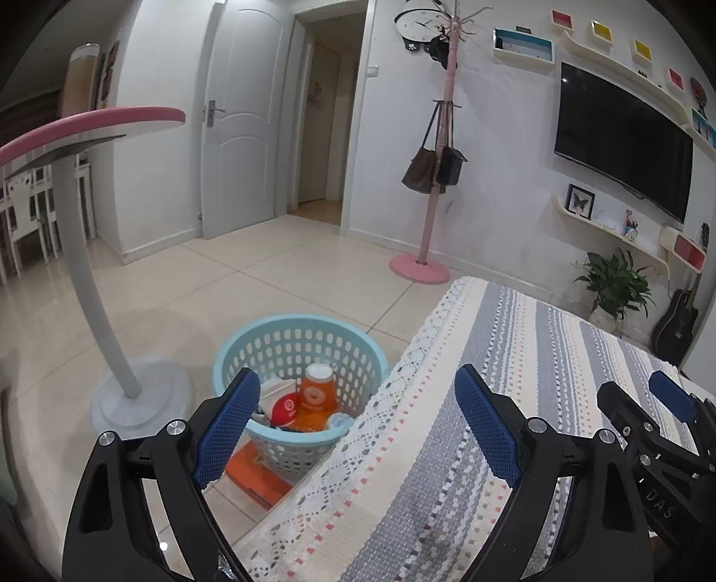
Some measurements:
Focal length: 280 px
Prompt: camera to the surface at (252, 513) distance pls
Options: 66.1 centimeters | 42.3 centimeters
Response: 42.3 centimeters

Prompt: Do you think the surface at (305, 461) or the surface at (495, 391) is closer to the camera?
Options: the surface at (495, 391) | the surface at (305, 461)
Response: the surface at (495, 391)

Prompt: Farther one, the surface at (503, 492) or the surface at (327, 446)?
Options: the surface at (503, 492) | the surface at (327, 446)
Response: the surface at (327, 446)

